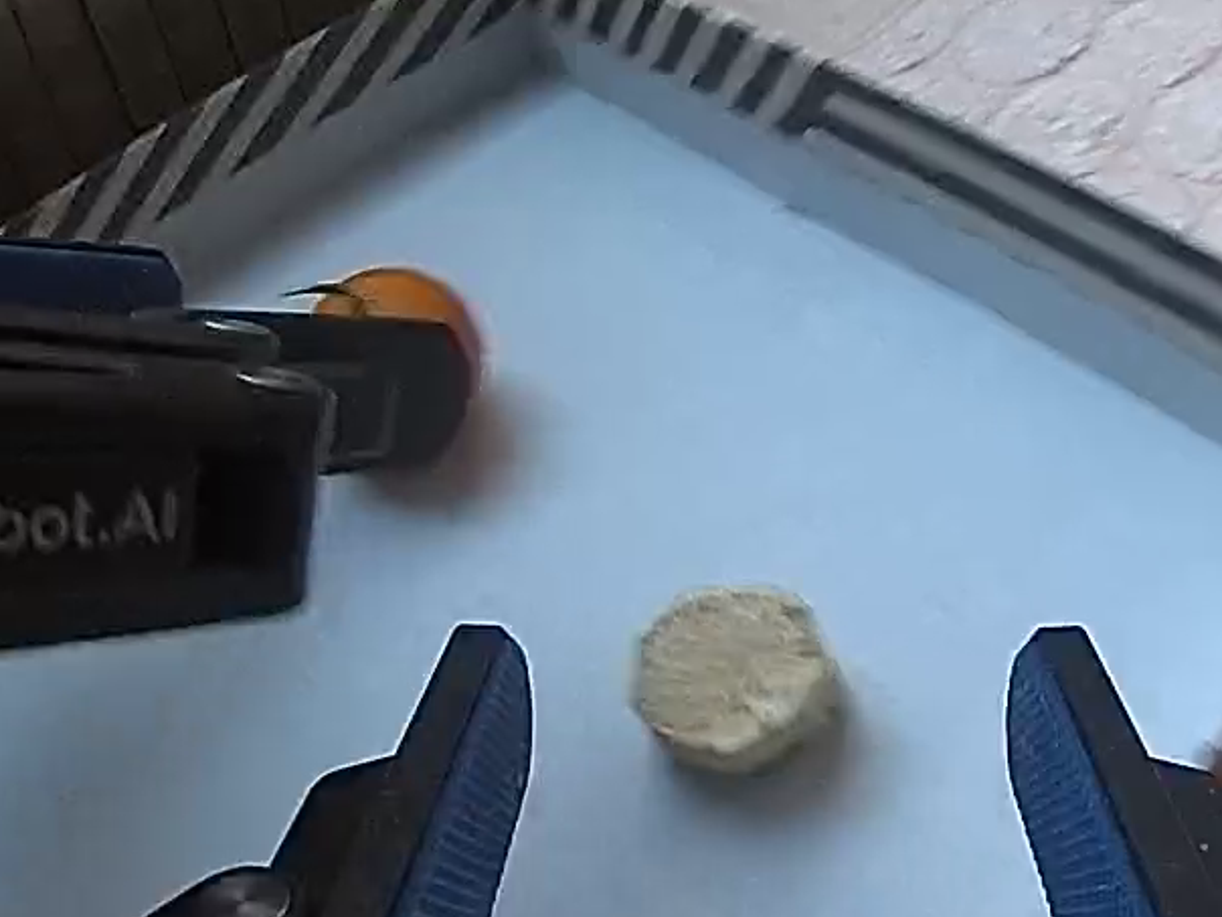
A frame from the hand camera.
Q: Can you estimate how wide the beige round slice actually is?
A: Probably around 1 inch.
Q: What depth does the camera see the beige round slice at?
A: 6 inches or so.
